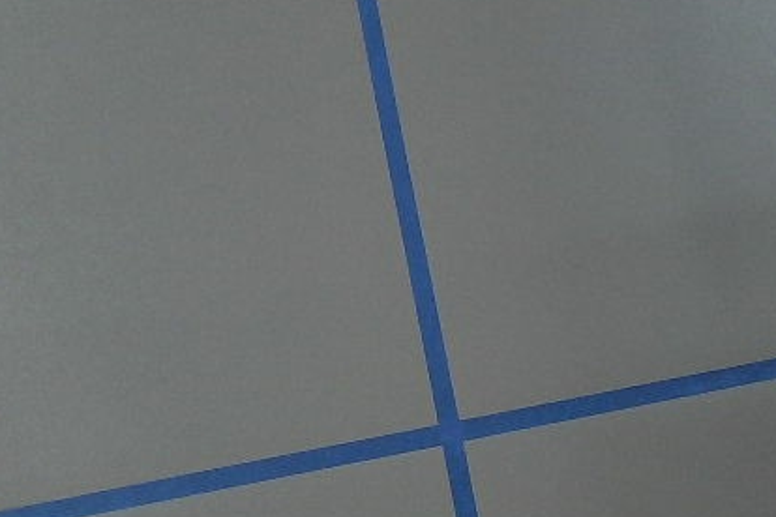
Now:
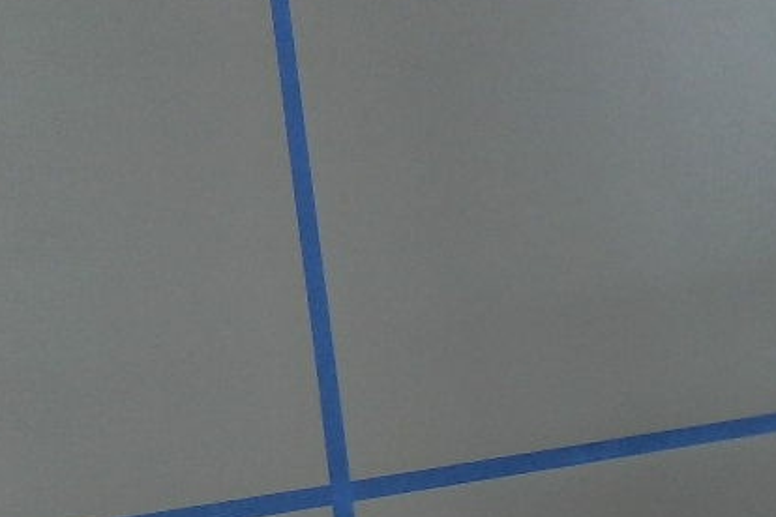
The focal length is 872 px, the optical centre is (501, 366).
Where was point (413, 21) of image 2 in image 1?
out of view
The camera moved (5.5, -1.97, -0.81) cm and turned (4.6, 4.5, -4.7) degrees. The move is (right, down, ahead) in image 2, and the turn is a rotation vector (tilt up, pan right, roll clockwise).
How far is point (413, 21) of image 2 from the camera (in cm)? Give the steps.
Same point in image 1: out of view, so can't triangulate
Depth ≈ 49.5 cm
